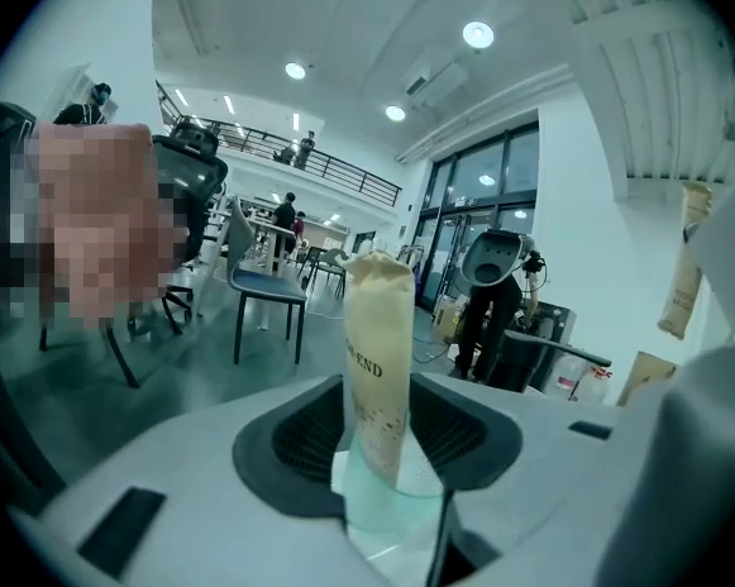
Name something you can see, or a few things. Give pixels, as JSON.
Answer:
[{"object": "paper-wrapped toothbrush", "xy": [380, 343]}]

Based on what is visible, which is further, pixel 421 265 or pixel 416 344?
pixel 421 265

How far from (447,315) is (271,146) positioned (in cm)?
660.2

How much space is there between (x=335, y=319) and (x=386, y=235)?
4.757 meters

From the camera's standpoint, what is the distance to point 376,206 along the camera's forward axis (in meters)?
5.685

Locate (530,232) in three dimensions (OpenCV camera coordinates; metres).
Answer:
(2.715, -0.995, 2.488)

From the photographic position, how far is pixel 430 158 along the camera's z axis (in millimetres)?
4777

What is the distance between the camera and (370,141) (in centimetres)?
522.7

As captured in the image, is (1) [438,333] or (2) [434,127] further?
(2) [434,127]

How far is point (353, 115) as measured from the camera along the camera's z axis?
446.1 cm

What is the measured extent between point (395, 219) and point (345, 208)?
1638 mm

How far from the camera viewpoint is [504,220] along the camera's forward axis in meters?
2.964

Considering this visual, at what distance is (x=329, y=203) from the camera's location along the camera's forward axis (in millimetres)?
5561

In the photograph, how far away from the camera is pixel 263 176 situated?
4.376 meters

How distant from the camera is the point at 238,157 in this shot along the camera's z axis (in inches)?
152.90

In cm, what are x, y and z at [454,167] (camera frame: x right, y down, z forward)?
(232.3, -334.8, 421.5)

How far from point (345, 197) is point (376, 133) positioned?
2.487m

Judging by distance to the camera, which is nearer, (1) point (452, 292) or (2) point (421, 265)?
(1) point (452, 292)
